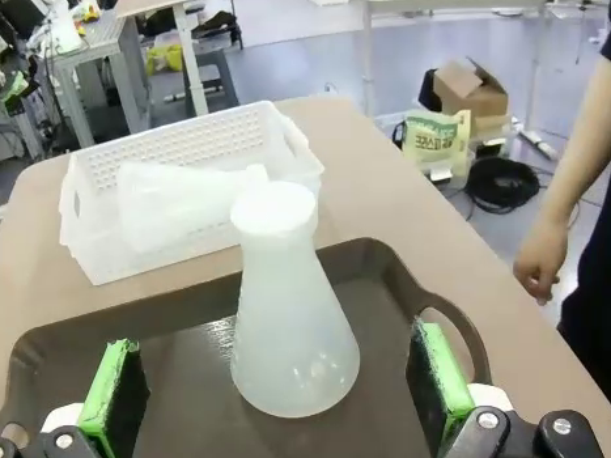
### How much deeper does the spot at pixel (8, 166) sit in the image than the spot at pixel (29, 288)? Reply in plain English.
The additional distance from the camera to the spot at pixel (8, 166), beyond the spot at pixel (29, 288), is 83.2 inches.

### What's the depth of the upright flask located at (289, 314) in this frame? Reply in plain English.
From the lens, the upright flask located at (289, 314) is about 11.5 inches away.

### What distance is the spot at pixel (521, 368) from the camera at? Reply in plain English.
The spot at pixel (521, 368) sits 14.5 inches from the camera.

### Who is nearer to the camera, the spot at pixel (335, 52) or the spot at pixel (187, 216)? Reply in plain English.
Of the two, the spot at pixel (335, 52) and the spot at pixel (187, 216), the one nearest the camera is the spot at pixel (187, 216).

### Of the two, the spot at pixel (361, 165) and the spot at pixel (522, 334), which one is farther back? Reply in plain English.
Comparing how far the spot at pixel (361, 165) and the spot at pixel (522, 334) are from the camera, the farther is the spot at pixel (361, 165).

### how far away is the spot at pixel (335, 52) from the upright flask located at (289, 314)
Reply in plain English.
The spot at pixel (335, 52) lies at a distance from the upright flask located at (289, 314) of about 148.6 inches.

